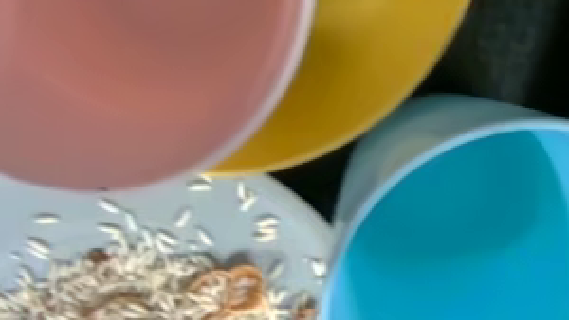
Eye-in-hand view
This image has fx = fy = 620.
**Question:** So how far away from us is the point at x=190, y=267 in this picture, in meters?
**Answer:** 0.199 m

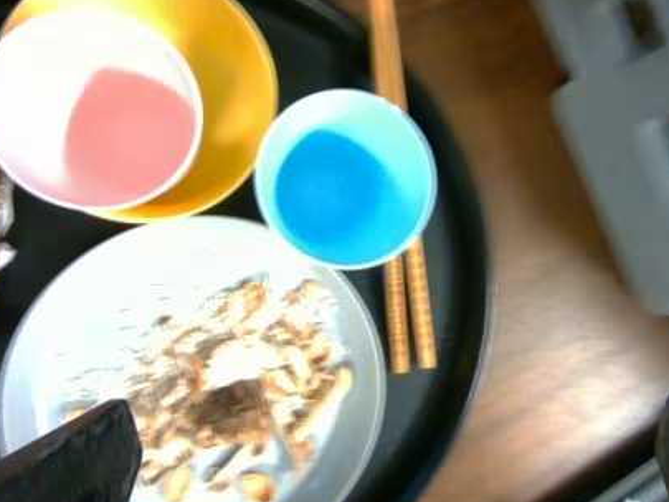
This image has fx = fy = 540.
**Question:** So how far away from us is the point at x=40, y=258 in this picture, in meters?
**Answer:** 0.295 m

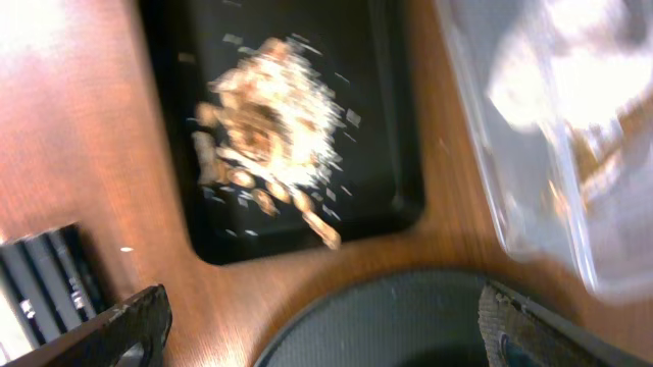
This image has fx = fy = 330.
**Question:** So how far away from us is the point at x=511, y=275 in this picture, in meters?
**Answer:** 0.321 m

